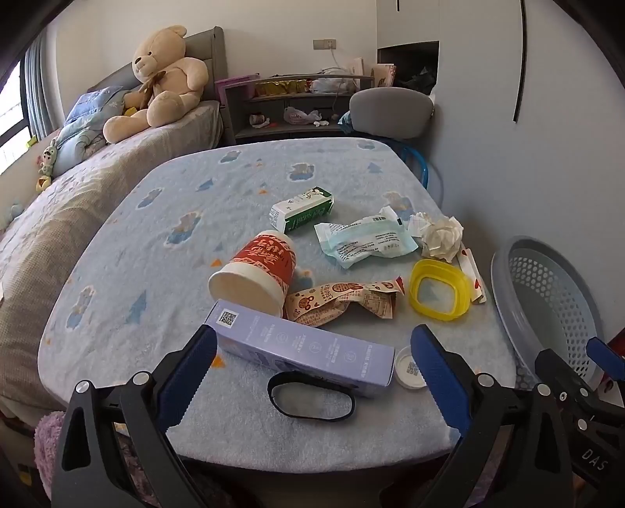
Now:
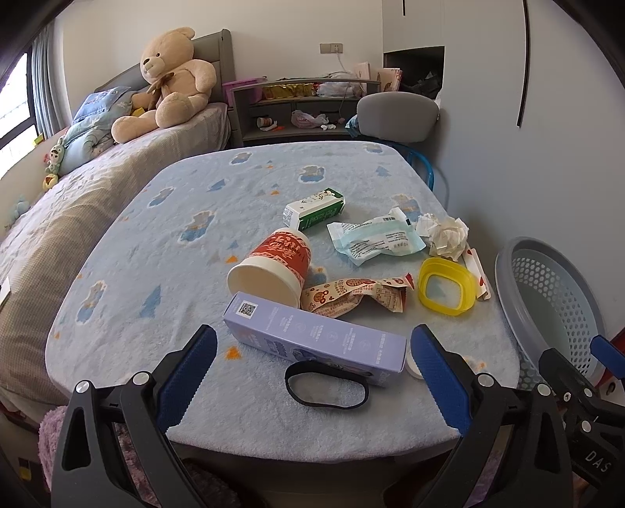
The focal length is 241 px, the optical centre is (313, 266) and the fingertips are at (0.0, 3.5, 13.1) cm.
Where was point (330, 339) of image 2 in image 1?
[313, 351]
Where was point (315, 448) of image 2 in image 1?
[301, 460]
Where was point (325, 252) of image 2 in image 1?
[312, 254]
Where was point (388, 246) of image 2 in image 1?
[377, 247]
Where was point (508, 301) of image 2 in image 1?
[504, 304]
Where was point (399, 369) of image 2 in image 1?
[386, 382]
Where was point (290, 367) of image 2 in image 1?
[273, 378]
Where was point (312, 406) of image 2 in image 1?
[297, 418]
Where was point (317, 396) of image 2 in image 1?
[302, 407]
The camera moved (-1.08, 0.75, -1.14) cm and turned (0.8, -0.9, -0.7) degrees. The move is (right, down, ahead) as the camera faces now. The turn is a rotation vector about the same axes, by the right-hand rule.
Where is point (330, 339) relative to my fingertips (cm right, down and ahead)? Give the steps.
Same point in image 1: (313, 351)
Lens distortion: small
Corrected for the turn = (313, 351) rotated by (-0.8, 0.9, 0.7) degrees = (316, 355)
Shift in y = 355 − 339 = 16 px
Pixels from centre = 355 − 266 = 89 px
Depth = (focal length × move down − pixels from centre × move ahead) / shift = (241 × 0.75 − 89 × (-1.14)) / 16 = (180.75 − (-101.46)) / 16 = 282.21 / 16 = 17.6 cm
Right of the camera ≈ 1.3 cm
Down from the camera ≈ 5.5 cm
From the fingertips = (right, down, depth) − fingertips = (1.3, 5.5, 17.6) − (0.0, 3.5, 13.1) = (1.3, 2.0, 4.5) cm
If I closed now, would that point be between the fingertips? no
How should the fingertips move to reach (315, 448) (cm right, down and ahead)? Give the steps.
Same point in image 1: (301, 460)
Lens distortion: too large to triangulate
Depth ≈ 15.0 cm
Right of the camera ≈ 0.2 cm
Down from the camera ≈ 14.3 cm
From the fingertips = (right, down, depth) − fingertips = (0.2, 14.3, 15.0) − (0.0, 3.5, 13.1) = (0.2, 10.8, 1.9) cm
If I closed now, would that point be between the fingertips? no
